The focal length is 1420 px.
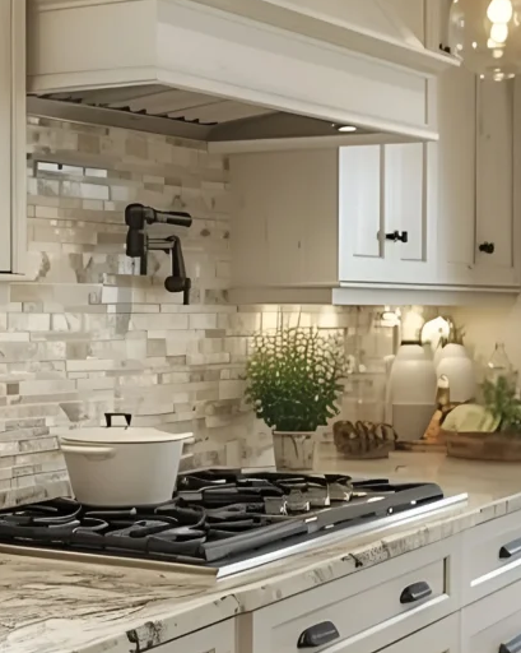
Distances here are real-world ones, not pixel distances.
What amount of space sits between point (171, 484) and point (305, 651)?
558mm

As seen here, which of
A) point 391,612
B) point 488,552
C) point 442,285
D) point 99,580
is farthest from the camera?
point 442,285

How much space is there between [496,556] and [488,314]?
1612mm

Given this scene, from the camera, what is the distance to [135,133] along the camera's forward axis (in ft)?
10.8

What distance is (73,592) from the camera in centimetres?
213

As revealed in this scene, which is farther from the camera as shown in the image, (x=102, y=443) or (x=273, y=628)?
(x=102, y=443)

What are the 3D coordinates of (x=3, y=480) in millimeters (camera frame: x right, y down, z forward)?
(-530, 316, 2902)

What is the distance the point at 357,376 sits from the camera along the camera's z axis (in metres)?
4.41

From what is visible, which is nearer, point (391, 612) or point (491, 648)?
point (391, 612)

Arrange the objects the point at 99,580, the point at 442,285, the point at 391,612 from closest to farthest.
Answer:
the point at 99,580, the point at 391,612, the point at 442,285

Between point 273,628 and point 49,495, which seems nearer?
point 273,628

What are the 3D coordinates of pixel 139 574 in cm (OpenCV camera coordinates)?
(-20, 40, 229)

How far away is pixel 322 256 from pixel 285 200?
0.61 ft

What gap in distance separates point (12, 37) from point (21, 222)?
1.01 feet

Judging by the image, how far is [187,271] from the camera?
3.52 meters

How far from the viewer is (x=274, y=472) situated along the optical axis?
135 inches

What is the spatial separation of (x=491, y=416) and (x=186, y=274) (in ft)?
3.92

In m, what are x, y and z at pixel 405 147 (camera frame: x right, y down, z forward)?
(0.40, -0.49, 3.99)

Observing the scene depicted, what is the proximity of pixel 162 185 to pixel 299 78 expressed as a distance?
2.15 feet

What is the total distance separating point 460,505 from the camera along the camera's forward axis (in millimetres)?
3203

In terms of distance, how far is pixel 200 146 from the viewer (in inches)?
139

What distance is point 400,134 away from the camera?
3.28m

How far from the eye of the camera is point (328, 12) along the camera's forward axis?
2.94m
